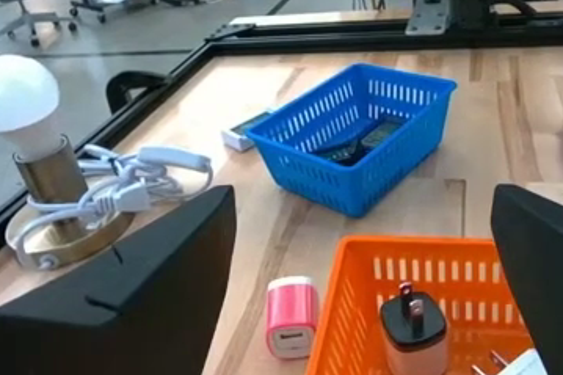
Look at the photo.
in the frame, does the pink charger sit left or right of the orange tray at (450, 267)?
left
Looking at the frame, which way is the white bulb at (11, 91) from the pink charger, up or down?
up
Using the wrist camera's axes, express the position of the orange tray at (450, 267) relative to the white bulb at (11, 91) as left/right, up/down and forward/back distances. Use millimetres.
right: 281, down: 96, back: 80
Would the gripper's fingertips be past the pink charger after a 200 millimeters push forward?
Yes.
